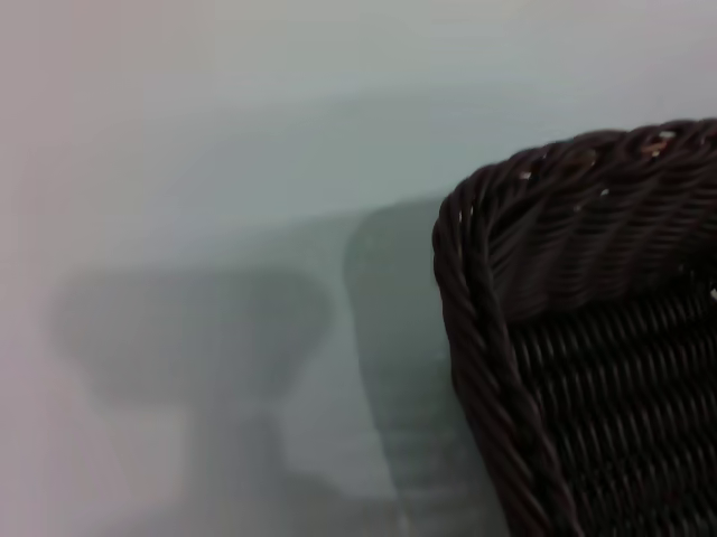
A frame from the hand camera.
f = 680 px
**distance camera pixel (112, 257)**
It's roughly 28.8 cm from the lens.

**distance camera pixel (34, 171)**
It's roughly 29.9 cm from the lens.

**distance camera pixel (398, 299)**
It's roughly 30.7 cm from the lens.

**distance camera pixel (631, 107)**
It's roughly 38.2 cm from the lens.

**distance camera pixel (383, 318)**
It's roughly 30.2 cm from the lens.

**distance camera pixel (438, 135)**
It's roughly 35.1 cm from the lens.

